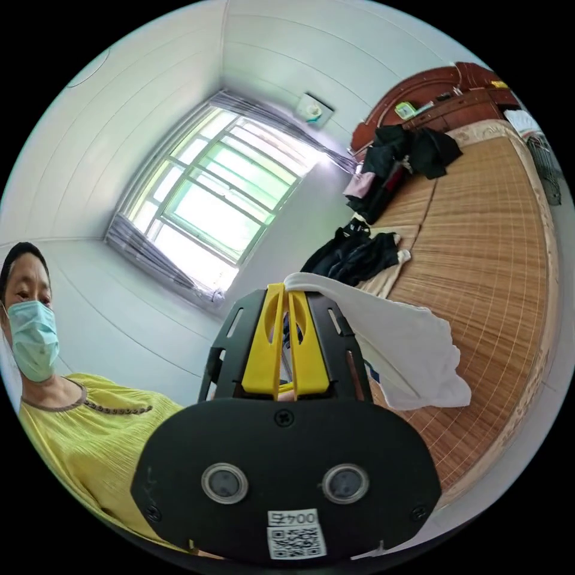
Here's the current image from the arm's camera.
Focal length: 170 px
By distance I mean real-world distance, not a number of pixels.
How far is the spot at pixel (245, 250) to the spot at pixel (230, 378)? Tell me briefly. 207.3cm
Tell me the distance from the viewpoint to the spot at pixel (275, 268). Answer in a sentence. The camera is 204.1cm from the spot at pixel (275, 268).
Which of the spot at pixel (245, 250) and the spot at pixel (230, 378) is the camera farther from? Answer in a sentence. It's the spot at pixel (245, 250).
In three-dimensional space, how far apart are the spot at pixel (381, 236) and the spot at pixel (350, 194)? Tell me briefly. Straight line: 54.5cm.
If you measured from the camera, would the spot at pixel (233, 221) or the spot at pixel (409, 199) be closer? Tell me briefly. Going with the spot at pixel (409, 199).
